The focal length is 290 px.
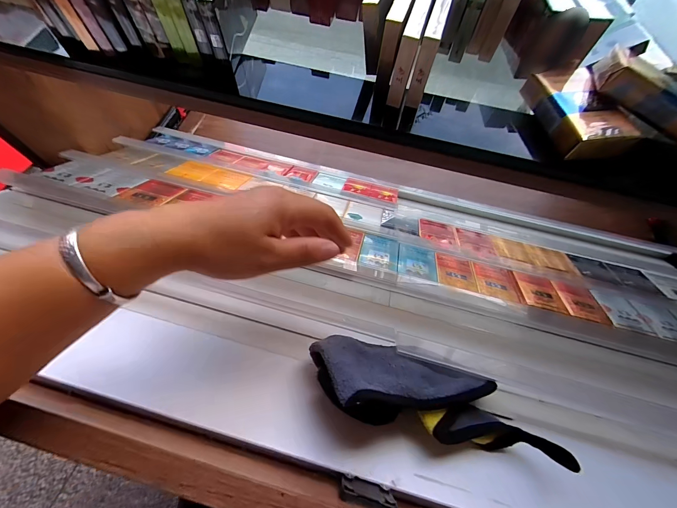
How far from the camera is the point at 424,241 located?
48.0 centimetres

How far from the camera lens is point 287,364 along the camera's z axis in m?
0.270

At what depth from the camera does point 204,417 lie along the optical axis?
22.4cm

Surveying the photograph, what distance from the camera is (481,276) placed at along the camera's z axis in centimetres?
42.3

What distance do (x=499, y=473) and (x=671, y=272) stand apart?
25.07 inches

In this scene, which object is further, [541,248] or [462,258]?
[541,248]

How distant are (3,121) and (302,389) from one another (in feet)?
1.870

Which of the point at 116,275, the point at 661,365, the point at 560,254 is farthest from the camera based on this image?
the point at 560,254

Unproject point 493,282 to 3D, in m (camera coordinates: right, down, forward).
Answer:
(0.224, 0.041, 0.418)

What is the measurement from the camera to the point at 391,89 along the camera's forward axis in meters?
0.245

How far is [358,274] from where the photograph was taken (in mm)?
395

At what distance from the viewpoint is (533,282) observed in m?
0.416

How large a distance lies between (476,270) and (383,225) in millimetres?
164

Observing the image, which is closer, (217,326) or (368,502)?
(368,502)

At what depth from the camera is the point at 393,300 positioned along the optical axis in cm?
36.7

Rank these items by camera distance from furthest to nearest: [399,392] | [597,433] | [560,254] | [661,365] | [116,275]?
[560,254], [661,365], [597,433], [399,392], [116,275]

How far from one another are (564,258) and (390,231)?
1.059ft

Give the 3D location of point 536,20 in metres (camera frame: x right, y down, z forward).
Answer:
(0.174, -0.205, 0.254)

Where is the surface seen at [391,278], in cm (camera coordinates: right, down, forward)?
(7.2, 3.3, 39.1)

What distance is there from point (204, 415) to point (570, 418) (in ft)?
1.068

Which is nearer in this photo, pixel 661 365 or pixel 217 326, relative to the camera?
pixel 217 326

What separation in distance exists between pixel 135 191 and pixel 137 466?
0.405 metres

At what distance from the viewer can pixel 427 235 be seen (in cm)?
50.4
